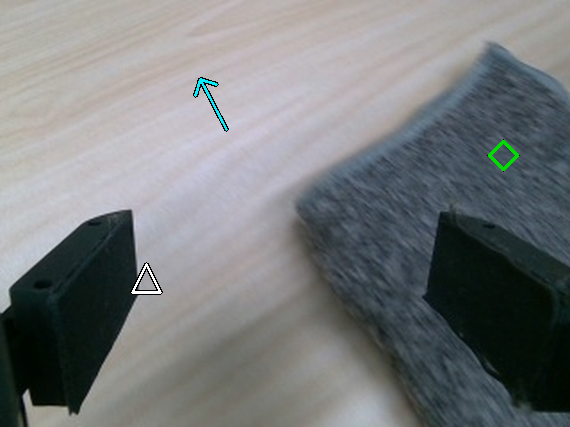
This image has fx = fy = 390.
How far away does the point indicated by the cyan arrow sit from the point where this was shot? 170 mm
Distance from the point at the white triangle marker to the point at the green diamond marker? 157 mm
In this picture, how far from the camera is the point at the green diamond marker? 176 mm
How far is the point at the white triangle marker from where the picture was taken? 134 mm
